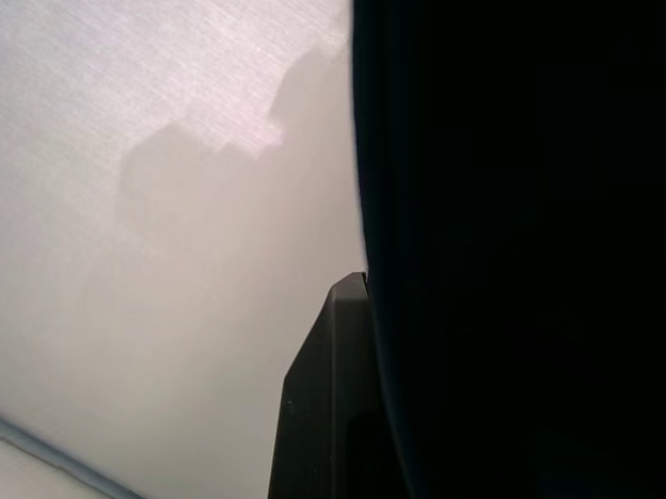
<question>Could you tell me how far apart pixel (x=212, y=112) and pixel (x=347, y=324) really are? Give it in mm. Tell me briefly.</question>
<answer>225 millimeters</answer>
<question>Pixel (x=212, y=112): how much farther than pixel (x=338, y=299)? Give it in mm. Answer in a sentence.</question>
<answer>Pixel (x=212, y=112) is 183 millimeters farther back.</answer>
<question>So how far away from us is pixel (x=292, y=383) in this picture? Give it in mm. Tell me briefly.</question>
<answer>73 millimeters, roughly.</answer>
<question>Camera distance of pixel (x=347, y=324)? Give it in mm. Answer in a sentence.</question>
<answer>I'd say 73 millimeters.</answer>
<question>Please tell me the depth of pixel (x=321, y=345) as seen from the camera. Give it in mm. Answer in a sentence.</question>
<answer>I'd estimate 75 millimeters.</answer>
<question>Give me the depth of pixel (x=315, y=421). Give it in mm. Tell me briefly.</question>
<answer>Roughly 64 millimeters from the viewpoint.</answer>
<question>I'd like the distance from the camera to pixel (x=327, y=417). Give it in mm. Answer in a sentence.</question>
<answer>I'd estimate 64 millimeters.</answer>
